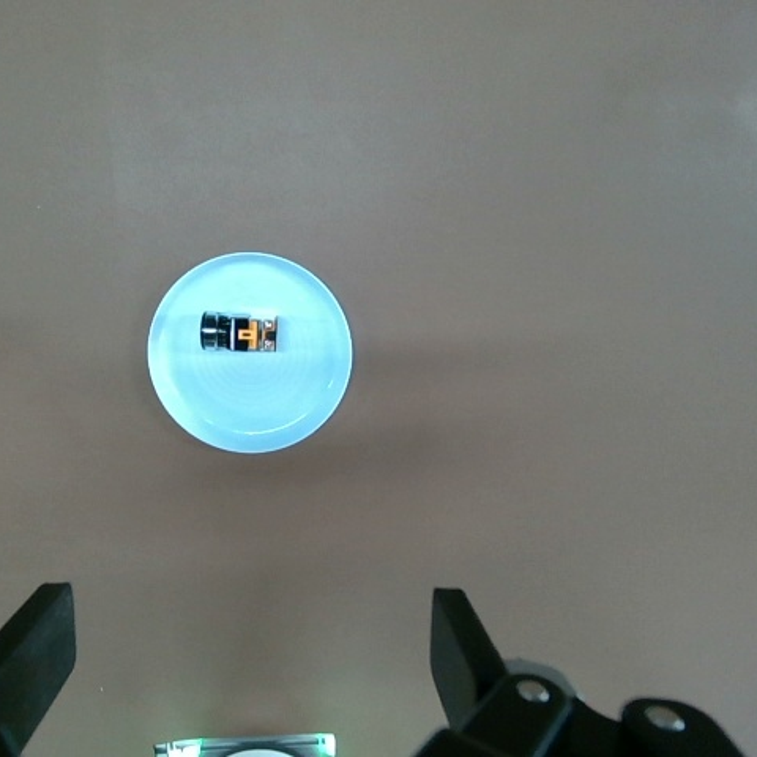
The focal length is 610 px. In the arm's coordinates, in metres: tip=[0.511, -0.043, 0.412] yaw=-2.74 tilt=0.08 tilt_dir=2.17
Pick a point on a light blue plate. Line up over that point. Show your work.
Light blue plate: at (240, 401)
Going straight down, the gripper lands at: (275, 359)
Gap right in the picture ≈ -0.033 m
Gap up in the picture ≈ -0.040 m
Picture right, in the arm's axes = (cos(yaw), sin(yaw)) = (cos(-2.74), sin(-2.74)) = (-0.920, -0.391)
Picture up, in the arm's axes = (-sin(yaw), cos(yaw)) = (0.391, -0.920)
Move = gap right · picture right + gap up · picture up = -0.033 · (-0.920, -0.391) + (-0.040) · (0.391, -0.920) = (0.015, 0.050) m
New position = tip + move = (0.511, -0.043) + (0.015, 0.050) = (0.526, 0.007) m
Length of the move = √(0.015² + 0.050²) = 0.052 m
Lined up already (within 0.02 m)? 0.052 ≥ 0.02, so no
